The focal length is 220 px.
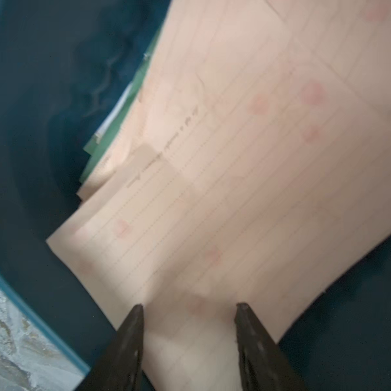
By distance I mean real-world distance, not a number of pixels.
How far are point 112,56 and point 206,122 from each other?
0.050 metres

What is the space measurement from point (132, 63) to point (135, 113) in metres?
0.022

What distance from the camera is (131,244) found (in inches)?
4.18

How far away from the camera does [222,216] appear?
0.352 ft

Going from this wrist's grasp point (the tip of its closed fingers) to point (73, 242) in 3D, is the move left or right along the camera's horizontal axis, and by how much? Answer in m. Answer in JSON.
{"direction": "left", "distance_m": 0.057}

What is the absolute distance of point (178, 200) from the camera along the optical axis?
0.351 feet

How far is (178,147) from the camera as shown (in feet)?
0.343

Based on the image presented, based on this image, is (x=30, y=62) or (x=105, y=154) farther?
(x=105, y=154)

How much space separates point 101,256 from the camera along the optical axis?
4.11 inches

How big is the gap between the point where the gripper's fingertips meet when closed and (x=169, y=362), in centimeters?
2.7

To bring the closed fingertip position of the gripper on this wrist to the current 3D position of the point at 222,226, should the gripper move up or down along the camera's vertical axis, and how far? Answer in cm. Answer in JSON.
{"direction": "up", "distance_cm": 3.5}

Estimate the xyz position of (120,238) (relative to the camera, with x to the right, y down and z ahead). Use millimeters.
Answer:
(-37, 20, 106)

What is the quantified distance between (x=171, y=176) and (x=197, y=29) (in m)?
0.062

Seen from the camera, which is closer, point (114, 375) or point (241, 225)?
point (114, 375)

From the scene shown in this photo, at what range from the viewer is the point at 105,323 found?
9.7 cm

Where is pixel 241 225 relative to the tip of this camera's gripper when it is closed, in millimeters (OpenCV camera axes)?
(23, -36, 12)

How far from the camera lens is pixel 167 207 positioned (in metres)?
0.107

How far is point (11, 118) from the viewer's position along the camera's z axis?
7.4 cm

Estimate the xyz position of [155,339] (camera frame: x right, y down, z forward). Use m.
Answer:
(-0.019, 0.063, 0.104)

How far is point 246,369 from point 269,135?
89mm

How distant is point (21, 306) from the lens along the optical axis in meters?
0.075

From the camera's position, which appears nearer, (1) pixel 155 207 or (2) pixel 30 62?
(2) pixel 30 62

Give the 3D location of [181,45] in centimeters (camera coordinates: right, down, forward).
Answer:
(-0.7, -6.3, 9.8)

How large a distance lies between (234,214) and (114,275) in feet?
0.210

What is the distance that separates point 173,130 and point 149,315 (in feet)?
0.273
